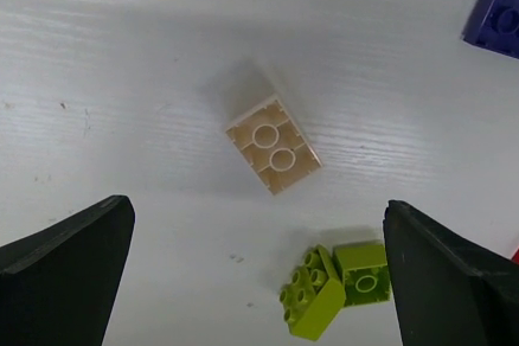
1. Scanning upward from the bottom edge of the image, which of the beige lego seen at (267, 135) or the lime green lego seen at (312, 300) do you hit first?
the lime green lego
2. To move the dark blue lego seen at (517, 23) closer to the middle of the picture, which way would it have to go, left or right?
left
3. Printing this photo line by line beginning at the top, would the dark blue lego seen at (517, 23) start printing earlier than the lime green lego seen at (312, 300)?
yes
4. From the camera's view, which side of the dark blue lego seen at (517, 23) faces away from the beige lego seen at (267, 135), left or right, so a sideways reach there won't hit the beige lego seen at (267, 135)?
right
